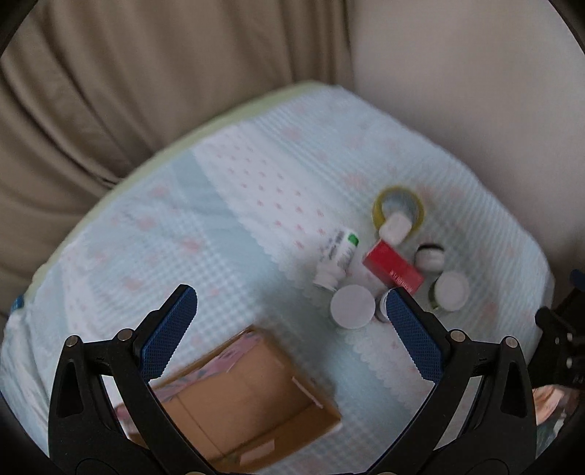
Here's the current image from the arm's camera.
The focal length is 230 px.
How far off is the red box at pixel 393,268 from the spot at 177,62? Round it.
0.67 m
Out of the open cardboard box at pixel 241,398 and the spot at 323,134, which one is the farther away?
the spot at 323,134
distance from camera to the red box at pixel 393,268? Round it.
0.33 m
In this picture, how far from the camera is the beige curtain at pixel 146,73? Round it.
0.38 m
